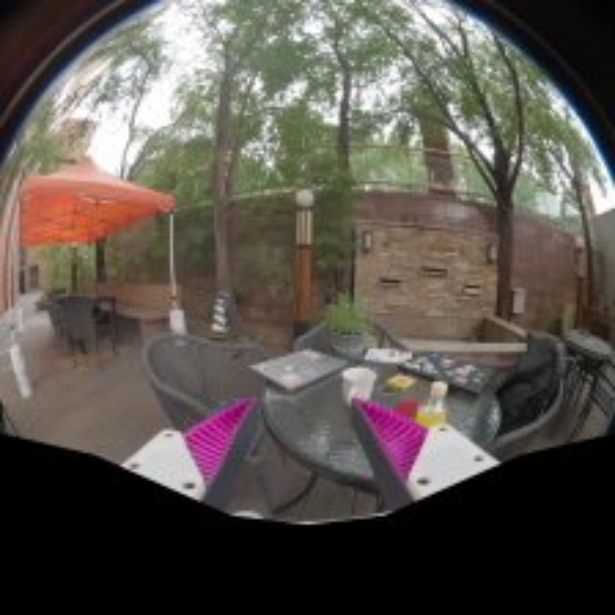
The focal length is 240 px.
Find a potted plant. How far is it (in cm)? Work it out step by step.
Pixel: (350, 322)
Opposite edges: (330, 331), (368, 321)
Apparent span = √((368 - 330)² + (331 - 321)²) = 39 px
Physical span ≈ 15.5 cm
Depth = focal length × physical span / apparent span = 240 × 15.5 / 39 = 95.4 cm
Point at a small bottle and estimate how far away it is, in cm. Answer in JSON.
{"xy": [432, 413], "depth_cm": 41.3}
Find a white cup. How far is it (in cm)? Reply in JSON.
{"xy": [358, 380], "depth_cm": 61.8}
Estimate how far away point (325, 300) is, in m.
3.360
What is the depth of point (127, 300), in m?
3.487
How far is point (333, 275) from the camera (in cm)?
328.1
